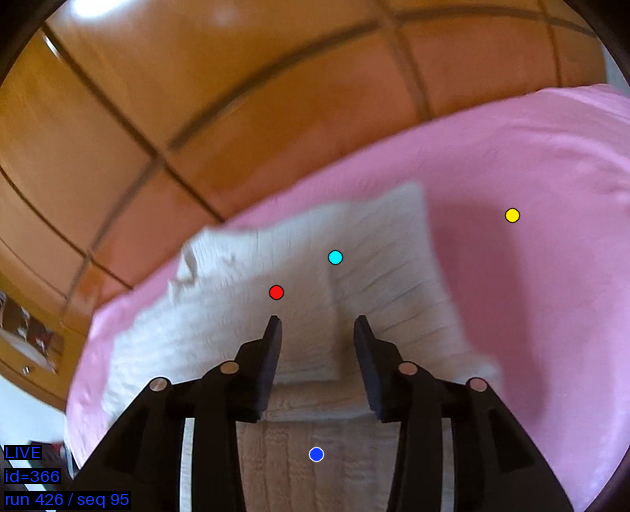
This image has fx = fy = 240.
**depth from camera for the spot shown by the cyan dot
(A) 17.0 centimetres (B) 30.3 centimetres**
A

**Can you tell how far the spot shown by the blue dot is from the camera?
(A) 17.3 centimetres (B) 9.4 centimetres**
B

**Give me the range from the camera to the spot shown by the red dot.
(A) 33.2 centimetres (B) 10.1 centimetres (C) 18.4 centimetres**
C

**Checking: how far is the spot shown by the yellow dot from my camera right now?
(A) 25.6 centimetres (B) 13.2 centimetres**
B

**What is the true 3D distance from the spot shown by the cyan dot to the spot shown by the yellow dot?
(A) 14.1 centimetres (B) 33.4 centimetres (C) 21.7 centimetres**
A

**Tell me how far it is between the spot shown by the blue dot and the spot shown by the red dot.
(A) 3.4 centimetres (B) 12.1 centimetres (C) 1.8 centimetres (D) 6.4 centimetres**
B

